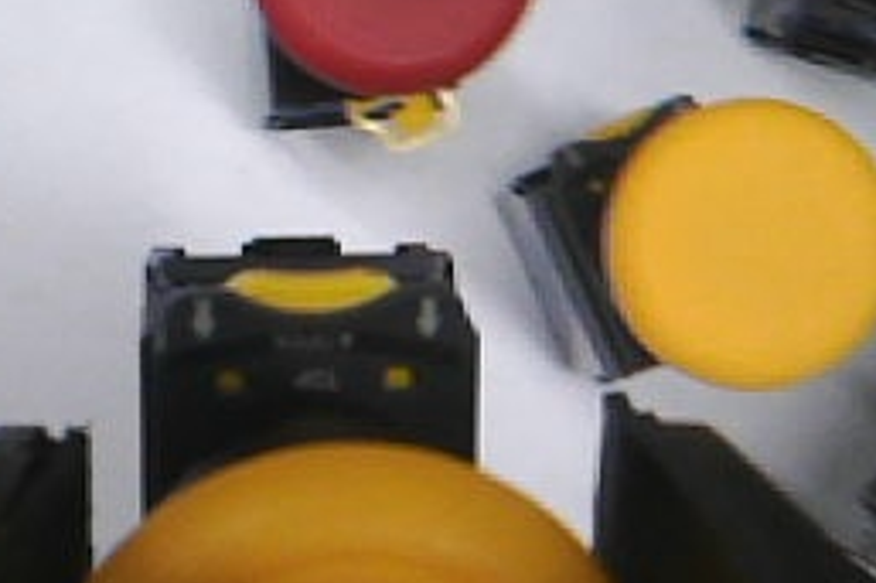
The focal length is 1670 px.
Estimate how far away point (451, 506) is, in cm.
10.6
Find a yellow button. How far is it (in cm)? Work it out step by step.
Pixel: (754, 226)
Edge pixels: (751, 100), (751, 386)
Span in pixels = 386 - 100 = 286 px
True span ≈ 3.7 cm
Depth = focal length × true span / span in pixels = 1670 × 3.7 / 286 = 21.6 cm
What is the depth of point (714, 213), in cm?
21.4
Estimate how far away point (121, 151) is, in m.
0.281
